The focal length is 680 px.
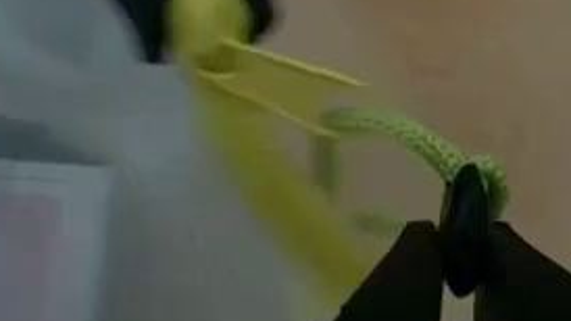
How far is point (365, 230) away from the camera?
7.04 inches

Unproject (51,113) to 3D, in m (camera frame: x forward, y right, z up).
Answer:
(0.194, -0.063, 0.013)

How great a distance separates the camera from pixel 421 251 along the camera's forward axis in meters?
0.090

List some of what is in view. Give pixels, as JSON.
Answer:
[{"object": "yellow-green braided pull cord", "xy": [394, 132]}]

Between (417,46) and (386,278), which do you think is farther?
(417,46)

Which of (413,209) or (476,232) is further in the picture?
(413,209)

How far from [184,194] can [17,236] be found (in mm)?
40

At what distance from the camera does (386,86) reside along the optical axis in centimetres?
21.1

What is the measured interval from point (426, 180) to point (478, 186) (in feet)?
0.290

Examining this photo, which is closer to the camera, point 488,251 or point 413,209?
point 488,251

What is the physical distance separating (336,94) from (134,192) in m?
0.082

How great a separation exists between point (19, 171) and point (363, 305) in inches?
5.25

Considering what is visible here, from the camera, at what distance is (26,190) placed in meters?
0.180

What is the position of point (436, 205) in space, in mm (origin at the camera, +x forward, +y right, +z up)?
(186, 43, -13)

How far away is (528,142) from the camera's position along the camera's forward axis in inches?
7.88

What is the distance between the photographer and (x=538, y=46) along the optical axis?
22.7 centimetres

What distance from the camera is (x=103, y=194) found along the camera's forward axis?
0.592 feet

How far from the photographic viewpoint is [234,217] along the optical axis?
17.8cm
